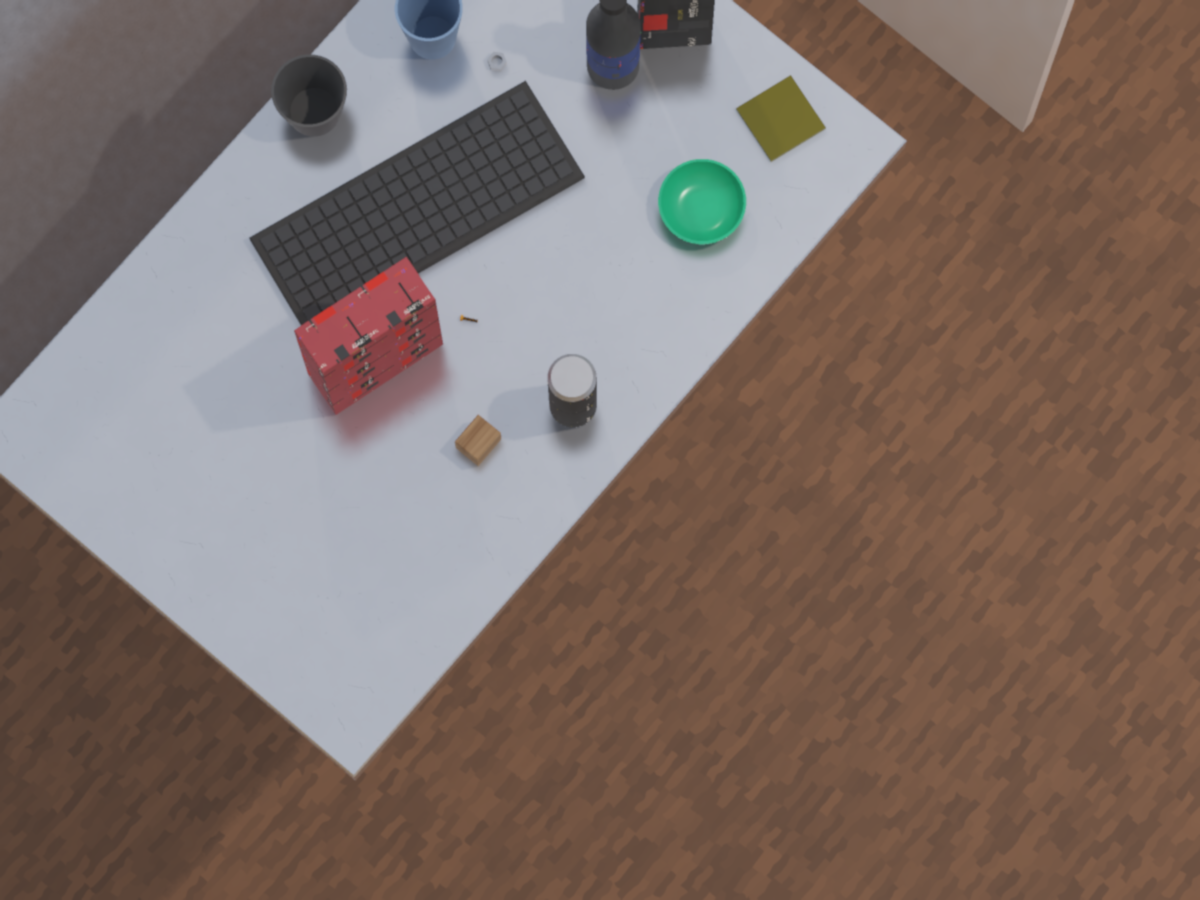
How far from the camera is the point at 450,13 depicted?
4.409 meters

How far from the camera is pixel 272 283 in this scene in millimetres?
4377

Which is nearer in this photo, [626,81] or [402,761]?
[626,81]

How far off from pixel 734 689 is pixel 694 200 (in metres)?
0.848

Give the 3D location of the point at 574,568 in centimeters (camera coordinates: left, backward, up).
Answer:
(3.3, -503.8, -15.2)

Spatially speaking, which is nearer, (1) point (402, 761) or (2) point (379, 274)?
(2) point (379, 274)

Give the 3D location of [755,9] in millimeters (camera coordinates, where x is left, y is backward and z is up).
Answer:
(-206, -5199, 583)

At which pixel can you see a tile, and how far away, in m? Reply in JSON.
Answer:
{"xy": [780, 118], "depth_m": 4.410}

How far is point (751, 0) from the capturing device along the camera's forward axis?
5202 millimetres

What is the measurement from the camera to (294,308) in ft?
14.293

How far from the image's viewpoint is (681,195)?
439.3 centimetres

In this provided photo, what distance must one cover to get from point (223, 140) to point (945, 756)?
121.7 cm

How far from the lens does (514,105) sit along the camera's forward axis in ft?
14.457

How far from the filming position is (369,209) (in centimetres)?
437.8

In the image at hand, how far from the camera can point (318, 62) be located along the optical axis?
4363 millimetres

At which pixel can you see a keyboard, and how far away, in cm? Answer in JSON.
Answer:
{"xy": [420, 202], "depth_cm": 438.2}

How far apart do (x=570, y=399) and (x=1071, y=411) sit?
107.9 cm

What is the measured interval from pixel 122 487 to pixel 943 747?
1.214m
